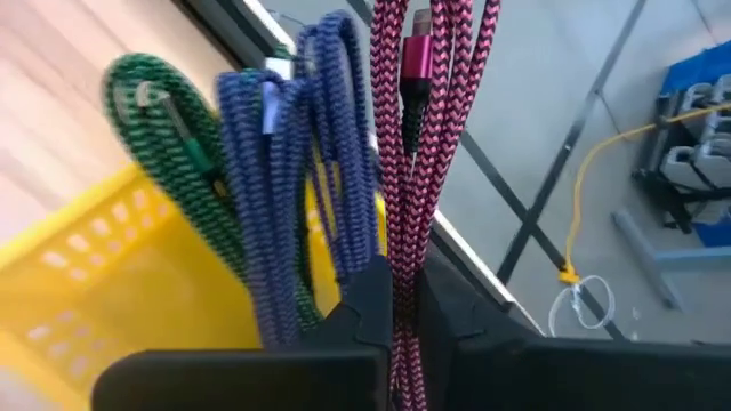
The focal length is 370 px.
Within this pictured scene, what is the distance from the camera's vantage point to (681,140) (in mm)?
2134

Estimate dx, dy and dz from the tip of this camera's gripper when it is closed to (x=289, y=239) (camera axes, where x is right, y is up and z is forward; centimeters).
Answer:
(-3.3, 0.9, 0.4)

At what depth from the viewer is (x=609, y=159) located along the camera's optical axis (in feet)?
6.746

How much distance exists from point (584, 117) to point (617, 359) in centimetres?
235.4

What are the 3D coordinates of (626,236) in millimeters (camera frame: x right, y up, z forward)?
(1437, -157, 1994)

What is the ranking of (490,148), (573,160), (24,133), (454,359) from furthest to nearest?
(573,160) > (490,148) > (24,133) > (454,359)

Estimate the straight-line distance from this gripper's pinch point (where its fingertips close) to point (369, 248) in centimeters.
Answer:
2.3

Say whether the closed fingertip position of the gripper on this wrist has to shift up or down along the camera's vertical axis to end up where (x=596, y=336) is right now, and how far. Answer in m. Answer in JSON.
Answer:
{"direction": "down", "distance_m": 0.582}

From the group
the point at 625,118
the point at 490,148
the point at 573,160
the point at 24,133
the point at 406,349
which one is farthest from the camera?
the point at 625,118

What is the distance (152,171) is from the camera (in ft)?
0.335

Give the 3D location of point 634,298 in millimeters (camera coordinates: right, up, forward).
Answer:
(1431, -476, 1926)

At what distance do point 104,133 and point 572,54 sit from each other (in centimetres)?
246.3

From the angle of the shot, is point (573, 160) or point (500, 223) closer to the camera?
point (500, 223)

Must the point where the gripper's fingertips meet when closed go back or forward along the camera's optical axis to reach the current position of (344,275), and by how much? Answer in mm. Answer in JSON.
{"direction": "forward", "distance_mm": 21}

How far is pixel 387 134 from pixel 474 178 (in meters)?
1.490

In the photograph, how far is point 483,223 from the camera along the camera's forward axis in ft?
4.870

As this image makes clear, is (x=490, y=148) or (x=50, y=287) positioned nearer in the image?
(x=50, y=287)

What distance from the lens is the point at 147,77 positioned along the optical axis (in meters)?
0.098

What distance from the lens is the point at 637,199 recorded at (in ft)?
6.985

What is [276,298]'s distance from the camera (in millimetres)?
111

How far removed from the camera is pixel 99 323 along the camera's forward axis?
0.142 metres

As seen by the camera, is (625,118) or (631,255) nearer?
(631,255)

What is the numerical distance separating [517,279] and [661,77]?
224.9 cm

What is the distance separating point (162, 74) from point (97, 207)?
0.043 meters

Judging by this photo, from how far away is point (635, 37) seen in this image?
253.8 centimetres

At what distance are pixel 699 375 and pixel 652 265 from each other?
2.545 meters

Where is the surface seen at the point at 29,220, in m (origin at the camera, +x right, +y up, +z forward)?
(-0.126, -0.005, 0.139)
